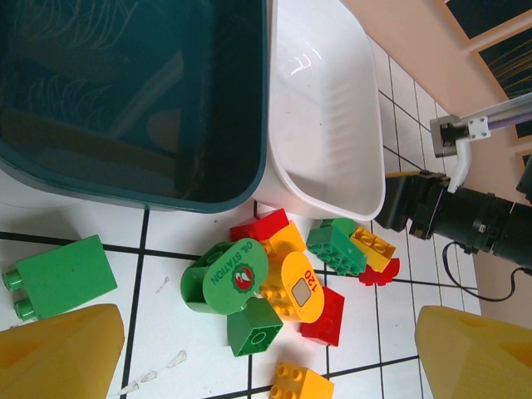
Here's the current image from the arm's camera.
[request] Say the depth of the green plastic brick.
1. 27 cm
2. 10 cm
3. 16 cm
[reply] 3. 16 cm
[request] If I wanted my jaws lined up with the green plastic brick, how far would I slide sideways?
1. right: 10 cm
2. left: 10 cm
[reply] 2. left: 10 cm
